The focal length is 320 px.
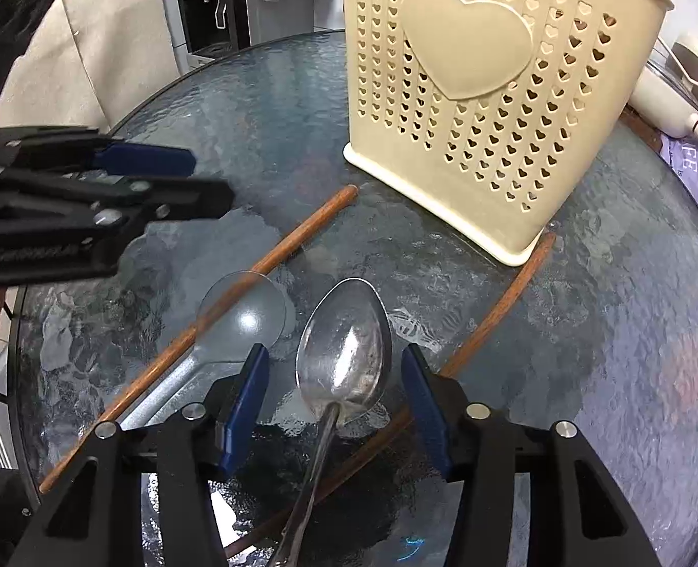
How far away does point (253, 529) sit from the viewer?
0.091 meters

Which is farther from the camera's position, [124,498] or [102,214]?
[102,214]

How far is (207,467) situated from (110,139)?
15.5 centimetres

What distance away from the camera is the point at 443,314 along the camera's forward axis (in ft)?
0.472

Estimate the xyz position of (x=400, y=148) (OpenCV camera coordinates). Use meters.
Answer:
(0.029, -0.073, 0.160)

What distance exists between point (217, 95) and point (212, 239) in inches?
7.72

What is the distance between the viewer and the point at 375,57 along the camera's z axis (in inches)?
4.94

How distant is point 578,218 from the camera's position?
0.603ft

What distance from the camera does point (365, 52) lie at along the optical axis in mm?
124

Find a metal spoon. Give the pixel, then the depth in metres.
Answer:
[345, 343], 0.114 metres

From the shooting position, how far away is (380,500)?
0.101 metres

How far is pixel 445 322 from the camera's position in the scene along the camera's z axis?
14.2 centimetres

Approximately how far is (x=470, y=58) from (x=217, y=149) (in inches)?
7.29

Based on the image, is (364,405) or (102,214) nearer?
(102,214)

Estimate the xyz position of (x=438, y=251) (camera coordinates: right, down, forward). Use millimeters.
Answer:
(47, -17, 162)

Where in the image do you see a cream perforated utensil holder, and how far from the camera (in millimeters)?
[489, 92], 101 millimeters

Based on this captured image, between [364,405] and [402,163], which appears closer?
[364,405]

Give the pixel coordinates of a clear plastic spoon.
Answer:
[242,318]

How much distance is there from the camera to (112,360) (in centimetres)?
12.3

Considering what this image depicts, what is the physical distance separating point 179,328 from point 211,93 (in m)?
0.257
